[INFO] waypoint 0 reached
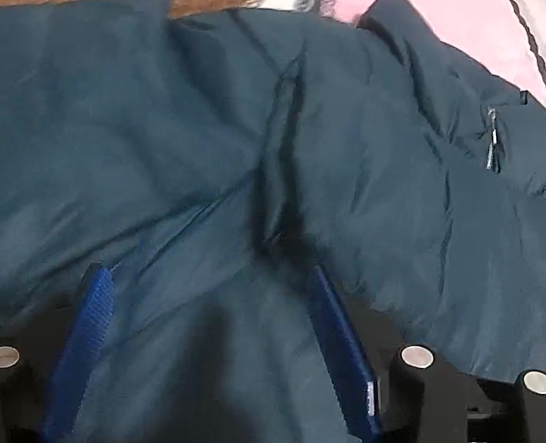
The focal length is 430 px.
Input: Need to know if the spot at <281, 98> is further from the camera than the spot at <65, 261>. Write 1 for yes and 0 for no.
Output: 1
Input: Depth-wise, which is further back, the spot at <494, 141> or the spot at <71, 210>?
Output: I'd go with the spot at <494, 141>.
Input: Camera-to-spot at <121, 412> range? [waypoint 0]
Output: About 5.4 inches from the camera.
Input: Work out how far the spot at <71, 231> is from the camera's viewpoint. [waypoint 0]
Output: The spot at <71, 231> sits about 5.4 inches away.
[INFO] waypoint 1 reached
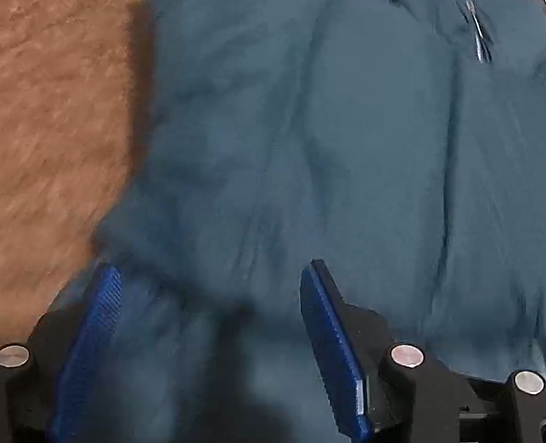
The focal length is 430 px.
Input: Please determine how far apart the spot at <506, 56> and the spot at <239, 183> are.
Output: 11.1 inches
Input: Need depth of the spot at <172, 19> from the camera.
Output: About 7.0 inches from the camera.
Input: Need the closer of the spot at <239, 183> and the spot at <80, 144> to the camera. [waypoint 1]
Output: That would be the spot at <239, 183>.
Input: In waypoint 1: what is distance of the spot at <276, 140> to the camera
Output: I'd estimate 6.5 inches.
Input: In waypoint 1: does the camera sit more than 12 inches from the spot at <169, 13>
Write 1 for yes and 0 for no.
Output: 0
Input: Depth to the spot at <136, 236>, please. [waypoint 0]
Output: Looks like 6.1 inches.
